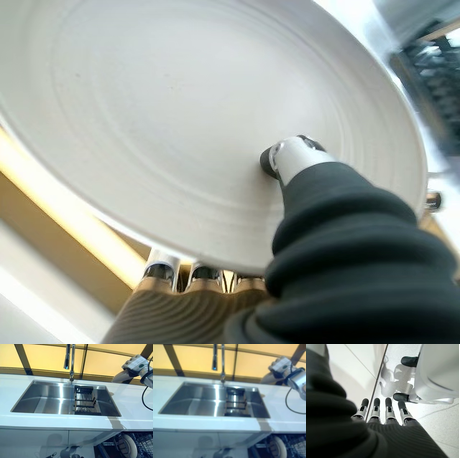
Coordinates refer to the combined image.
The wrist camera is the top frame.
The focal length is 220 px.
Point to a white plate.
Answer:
[180,122]

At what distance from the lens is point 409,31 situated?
13.53 inches

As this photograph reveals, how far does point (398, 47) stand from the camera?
349 millimetres
